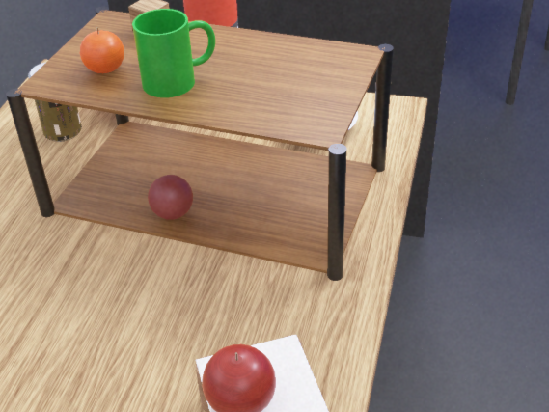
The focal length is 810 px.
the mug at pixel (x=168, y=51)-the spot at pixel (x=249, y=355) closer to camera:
the spot at pixel (x=249, y=355)
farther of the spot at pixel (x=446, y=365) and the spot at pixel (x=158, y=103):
the spot at pixel (x=446, y=365)
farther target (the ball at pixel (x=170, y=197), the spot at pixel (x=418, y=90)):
the spot at pixel (x=418, y=90)
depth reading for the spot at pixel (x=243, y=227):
47.2 in
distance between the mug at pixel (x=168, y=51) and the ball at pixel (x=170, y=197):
8.9 in
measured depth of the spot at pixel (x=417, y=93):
72.3 in
